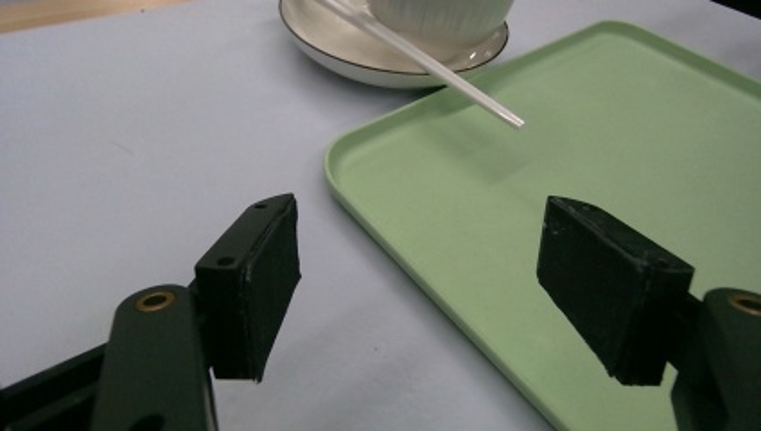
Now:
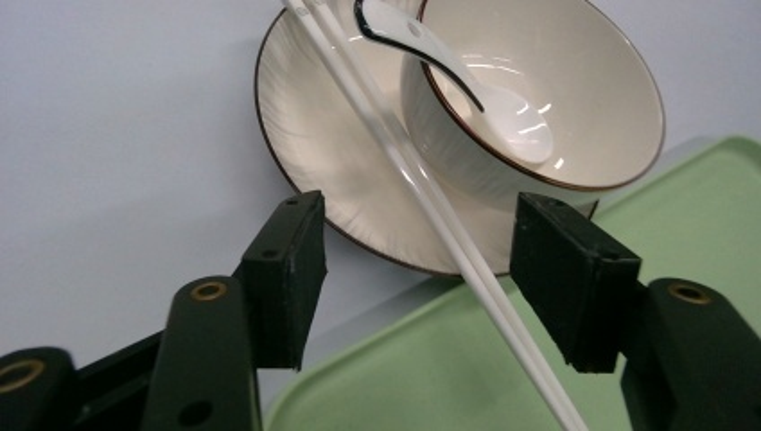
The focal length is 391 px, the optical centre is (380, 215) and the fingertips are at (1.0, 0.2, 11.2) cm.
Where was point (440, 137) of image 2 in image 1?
[405, 3]
